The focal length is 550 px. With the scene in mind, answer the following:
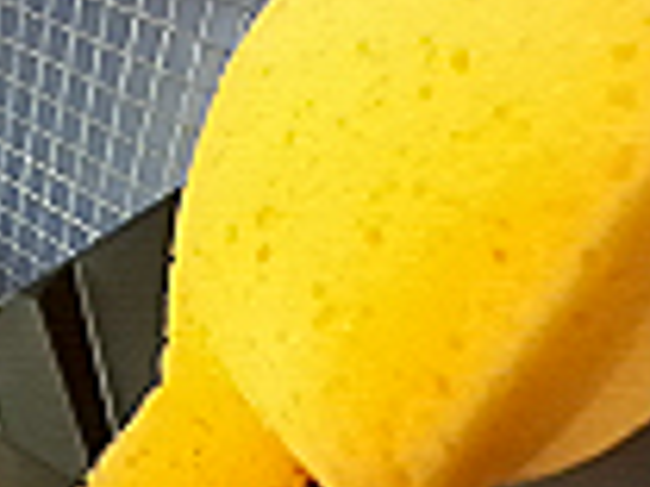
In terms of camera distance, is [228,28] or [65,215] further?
[65,215]

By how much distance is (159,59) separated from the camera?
0.696 meters

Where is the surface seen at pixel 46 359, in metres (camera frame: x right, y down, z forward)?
(-0.250, 0.104, 0.464)

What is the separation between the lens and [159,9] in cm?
68.1

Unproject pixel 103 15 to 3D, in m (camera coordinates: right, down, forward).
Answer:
(-0.302, -0.311, 0.719)

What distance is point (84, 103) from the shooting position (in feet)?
2.507

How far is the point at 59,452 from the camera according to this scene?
18.50 inches

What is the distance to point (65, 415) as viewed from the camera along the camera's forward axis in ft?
1.510

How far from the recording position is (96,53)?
736 millimetres

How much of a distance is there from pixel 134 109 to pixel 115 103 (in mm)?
35

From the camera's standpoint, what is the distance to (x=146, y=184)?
0.744 metres

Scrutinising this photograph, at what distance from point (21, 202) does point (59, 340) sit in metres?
0.495

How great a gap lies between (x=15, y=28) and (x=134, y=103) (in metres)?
0.259

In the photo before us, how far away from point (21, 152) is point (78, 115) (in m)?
0.147

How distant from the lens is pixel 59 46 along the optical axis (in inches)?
30.03
